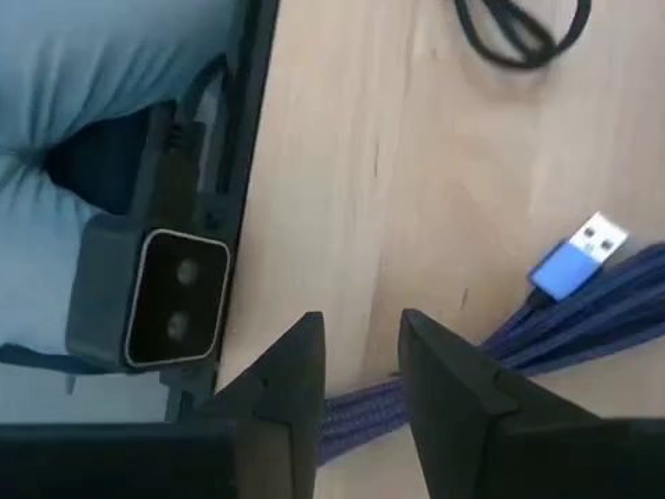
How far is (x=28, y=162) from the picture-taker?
19.69 inches

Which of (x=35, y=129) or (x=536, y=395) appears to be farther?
(x=35, y=129)

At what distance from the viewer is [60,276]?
0.44m

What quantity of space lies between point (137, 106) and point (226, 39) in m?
0.38

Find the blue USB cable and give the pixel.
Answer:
(637, 283)

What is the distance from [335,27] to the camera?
0.17 m

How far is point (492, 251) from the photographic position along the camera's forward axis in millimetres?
147

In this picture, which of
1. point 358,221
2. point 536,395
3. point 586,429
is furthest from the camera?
point 358,221

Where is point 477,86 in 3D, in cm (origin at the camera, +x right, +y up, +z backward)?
(4.9, 5.5, -15.3)

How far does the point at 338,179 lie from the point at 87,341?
0.316ft

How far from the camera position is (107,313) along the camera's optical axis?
0.12 meters

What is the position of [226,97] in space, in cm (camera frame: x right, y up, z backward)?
(-4.2, 6.0, -17.8)

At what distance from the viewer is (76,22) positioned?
46.4 cm

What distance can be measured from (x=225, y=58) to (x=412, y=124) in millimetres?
81

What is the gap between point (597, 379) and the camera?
13.5 centimetres

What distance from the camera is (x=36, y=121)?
487 millimetres

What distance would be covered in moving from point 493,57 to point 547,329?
0.294ft

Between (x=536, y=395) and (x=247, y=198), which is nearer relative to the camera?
(x=536, y=395)
